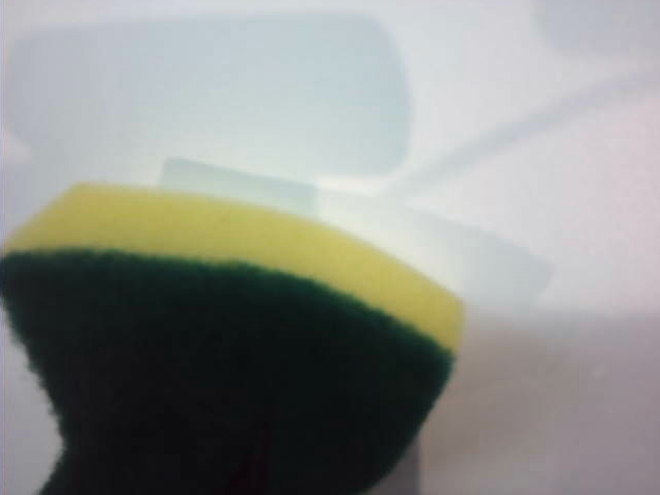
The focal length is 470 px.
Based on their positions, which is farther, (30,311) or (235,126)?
(30,311)

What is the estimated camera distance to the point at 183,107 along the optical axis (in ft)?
0.318

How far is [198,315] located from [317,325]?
2.6 centimetres

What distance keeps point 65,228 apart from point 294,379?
6.3cm

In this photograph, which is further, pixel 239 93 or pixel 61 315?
pixel 61 315

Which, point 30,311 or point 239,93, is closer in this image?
point 239,93

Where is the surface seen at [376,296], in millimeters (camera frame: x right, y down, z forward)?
(10, 10, 98)

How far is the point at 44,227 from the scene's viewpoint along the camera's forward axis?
0.112m

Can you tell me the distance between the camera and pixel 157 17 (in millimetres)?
94

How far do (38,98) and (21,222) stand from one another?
32 millimetres

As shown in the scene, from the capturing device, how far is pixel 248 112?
0.094m

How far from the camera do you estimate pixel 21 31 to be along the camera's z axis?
0.098m

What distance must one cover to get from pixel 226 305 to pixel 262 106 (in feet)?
0.140

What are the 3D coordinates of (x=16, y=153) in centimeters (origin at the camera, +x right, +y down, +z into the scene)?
(-6.9, -2.1, 10.5)

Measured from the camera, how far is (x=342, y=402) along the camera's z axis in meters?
0.104

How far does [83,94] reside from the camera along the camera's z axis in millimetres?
98

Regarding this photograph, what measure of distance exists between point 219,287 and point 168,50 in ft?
0.162

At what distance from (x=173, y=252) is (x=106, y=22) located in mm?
48

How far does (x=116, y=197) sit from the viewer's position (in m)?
0.107

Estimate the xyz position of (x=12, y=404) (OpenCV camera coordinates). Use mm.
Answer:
(-82, 41, 124)

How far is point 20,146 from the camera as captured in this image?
4.13 inches
